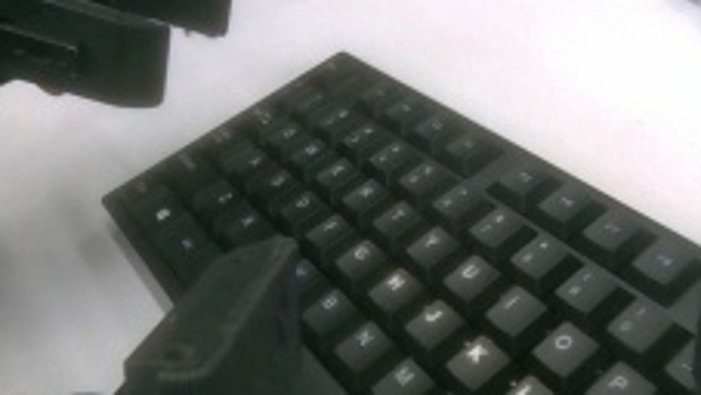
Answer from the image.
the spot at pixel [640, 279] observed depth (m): 0.181
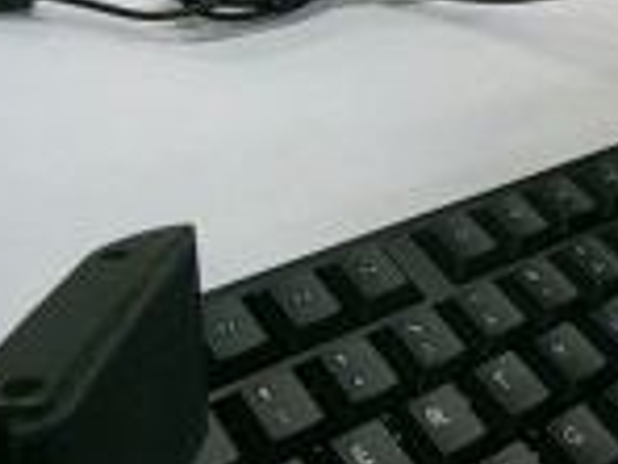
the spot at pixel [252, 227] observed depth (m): 0.252
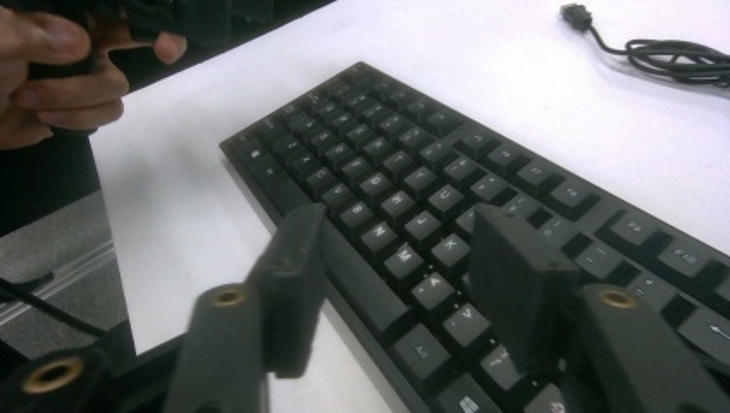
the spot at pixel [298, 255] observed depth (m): 0.077
